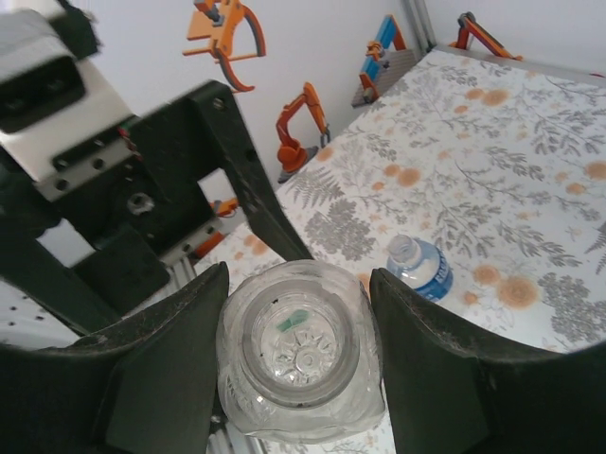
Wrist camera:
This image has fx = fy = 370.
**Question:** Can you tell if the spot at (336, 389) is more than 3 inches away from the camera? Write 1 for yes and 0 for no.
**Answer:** 1

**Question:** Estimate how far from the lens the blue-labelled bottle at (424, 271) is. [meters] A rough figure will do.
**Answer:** Somewhere near 0.39 meters.

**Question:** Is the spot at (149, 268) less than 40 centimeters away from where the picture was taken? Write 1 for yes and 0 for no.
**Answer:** 1

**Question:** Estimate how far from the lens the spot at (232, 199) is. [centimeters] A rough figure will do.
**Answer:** Depth: 85 centimeters.

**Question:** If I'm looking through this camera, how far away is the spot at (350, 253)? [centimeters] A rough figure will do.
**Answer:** I'd say 61 centimeters.

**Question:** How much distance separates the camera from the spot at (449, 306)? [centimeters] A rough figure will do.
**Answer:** Its depth is about 48 centimeters.

